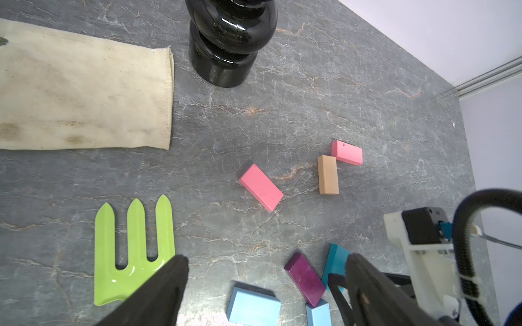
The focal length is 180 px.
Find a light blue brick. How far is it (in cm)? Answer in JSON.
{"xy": [318, 315], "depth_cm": 24.0}
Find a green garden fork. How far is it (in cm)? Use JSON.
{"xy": [117, 284], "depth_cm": 17.8}
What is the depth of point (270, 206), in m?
0.247
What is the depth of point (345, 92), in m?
0.384
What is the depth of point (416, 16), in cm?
46.3
